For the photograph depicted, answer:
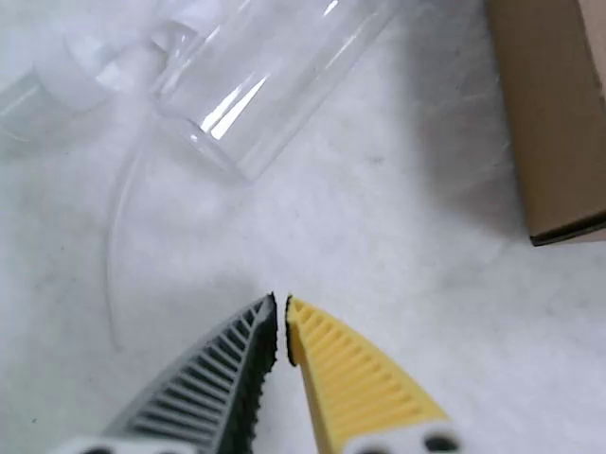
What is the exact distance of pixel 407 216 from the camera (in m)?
0.181

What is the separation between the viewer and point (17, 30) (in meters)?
0.194

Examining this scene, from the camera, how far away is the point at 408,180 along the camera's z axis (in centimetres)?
18.4

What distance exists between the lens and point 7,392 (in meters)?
0.173
